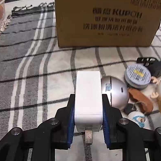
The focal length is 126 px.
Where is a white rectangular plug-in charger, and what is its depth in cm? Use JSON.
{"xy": [88, 97], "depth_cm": 10.2}
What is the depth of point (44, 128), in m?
0.07
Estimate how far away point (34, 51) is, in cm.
25.8
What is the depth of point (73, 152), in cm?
13.2
